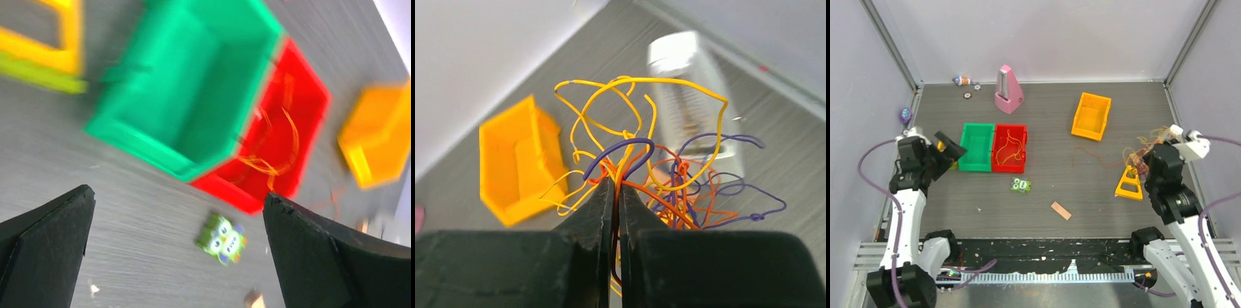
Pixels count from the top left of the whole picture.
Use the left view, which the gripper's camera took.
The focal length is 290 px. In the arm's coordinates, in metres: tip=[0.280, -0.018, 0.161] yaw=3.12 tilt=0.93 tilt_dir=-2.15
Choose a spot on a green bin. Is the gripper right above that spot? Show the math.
Green bin: pixel (194, 86)
Where the gripper would land: (86, 161)
Offset right in the image: about 0.124 m
Offset up in the image: about 0.078 m
Image right, in the arm's axes = (cos(yaw), sin(yaw)) = (cos(3.12), sin(3.12)) = (-1.000, 0.022)
Image up, in the arm's axes = (-sin(yaw), cos(yaw)) = (-0.022, -1.000)
Move = offset right * image right + offset up * image up = 0.124 * (-1.000, 0.022) + 0.078 * (-0.022, -1.000) = (-0.126, -0.075) m
New position = tip + move = (0.280, -0.018) + (-0.126, -0.075) = (0.154, -0.093) m
Distance to move = sqrt((-0.126)^2 + (-0.075)^2) = 0.147 m
Lined up (within 0.02 m)? 0.147 >= 0.02, so no
